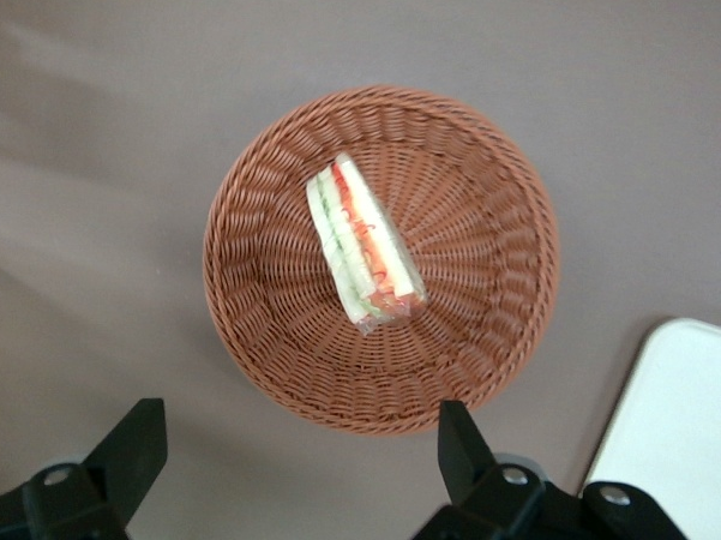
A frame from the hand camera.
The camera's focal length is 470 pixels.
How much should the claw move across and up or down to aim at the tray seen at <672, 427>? Adjust 0.334 m to the right and 0.156 m down.
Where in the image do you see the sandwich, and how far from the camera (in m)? <361, 246>, 0.336 m
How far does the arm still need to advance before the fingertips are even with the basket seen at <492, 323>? About 0.249 m along the axis.
